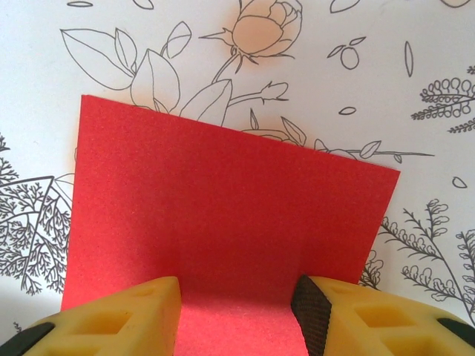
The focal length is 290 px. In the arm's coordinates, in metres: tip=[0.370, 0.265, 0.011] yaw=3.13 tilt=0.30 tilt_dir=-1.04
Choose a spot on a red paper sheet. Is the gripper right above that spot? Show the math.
Red paper sheet: pixel (236, 213)
Where the gripper would land: (243, 288)
Offset right in the image ≈ -0.001 m
Offset up in the image ≈ 0.026 m
Image right, in the arm's axes = (cos(yaw), sin(yaw)) = (cos(3.13), sin(3.13)) = (-1.000, 0.012)
Image up, in the arm's axes = (-sin(yaw), cos(yaw)) = (-0.012, -1.000)
Move = offset right * image right + offset up * image up = -0.001 * (-1.000, 0.012) + 0.026 * (-0.012, -1.000) = (0.001, -0.026) m
Target = tip + move = (0.370, 0.265) + (0.001, -0.026) = (0.371, 0.239) m
Length of the move = sqrt(0.001^2 + (-0.026)^2) = 0.026 m
Lined up (within 0.02 m)? 0.026 >= 0.02, so no
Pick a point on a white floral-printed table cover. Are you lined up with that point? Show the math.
White floral-printed table cover: pixel (365, 81)
Where the gripper would land: (243, 288)
Offset right in the image ≈ 0.034 m
Offset up in the image ≈ 0.062 m
Image right, in the arm's axes = (cos(yaw), sin(yaw)) = (cos(3.13), sin(3.13)) = (-1.000, 0.012)
Image up, in the arm's axes = (-sin(yaw), cos(yaw)) = (-0.012, -1.000)
Move = offset right * image right + offset up * image up = 0.034 * (-1.000, 0.012) + 0.062 * (-0.012, -1.000) = (-0.035, -0.062) m
Target = tip + move = (0.370, 0.265) + (-0.035, -0.062) = (0.335, 0.203) m
Length of the move = sqrt((-0.035)^2 + (-0.062)^2) = 0.071 m
Lined up (within 0.02 m)? 0.071 >= 0.02, so no
